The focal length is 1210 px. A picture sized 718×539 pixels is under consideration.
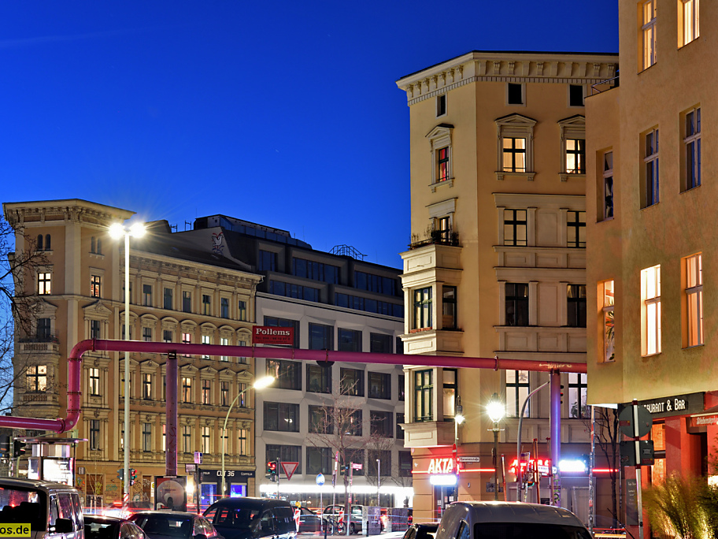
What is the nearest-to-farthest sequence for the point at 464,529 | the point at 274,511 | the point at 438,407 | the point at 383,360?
the point at 464,529
the point at 274,511
the point at 383,360
the point at 438,407

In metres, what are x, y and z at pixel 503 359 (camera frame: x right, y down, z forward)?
(5.46, 3.41, 45.88)

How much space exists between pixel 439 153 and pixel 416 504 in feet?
59.0

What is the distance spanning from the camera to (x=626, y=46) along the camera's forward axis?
31.6 meters

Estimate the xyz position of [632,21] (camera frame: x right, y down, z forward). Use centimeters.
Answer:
(708, -641, 3146)

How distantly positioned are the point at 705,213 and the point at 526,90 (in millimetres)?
34482

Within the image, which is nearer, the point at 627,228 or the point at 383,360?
the point at 627,228

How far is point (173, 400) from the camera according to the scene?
4424cm

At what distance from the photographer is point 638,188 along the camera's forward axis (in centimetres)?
3044

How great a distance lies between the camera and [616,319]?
1241 inches

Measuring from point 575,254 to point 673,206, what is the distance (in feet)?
104

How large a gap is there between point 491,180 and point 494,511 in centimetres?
4586

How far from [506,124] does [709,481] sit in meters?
36.7

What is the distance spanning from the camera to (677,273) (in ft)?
92.6

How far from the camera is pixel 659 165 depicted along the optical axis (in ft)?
96.6

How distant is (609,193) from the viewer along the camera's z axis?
33.2 m

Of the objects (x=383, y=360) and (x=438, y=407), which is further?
(x=438, y=407)

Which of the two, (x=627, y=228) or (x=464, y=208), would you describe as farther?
(x=464, y=208)

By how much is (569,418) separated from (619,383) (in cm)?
2810

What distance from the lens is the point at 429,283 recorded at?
59385 mm

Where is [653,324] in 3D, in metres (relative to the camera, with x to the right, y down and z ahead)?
(7.20, 1.34, 29.69)

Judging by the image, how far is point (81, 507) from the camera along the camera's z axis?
714 inches

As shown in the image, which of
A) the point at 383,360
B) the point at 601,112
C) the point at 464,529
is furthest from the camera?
the point at 383,360
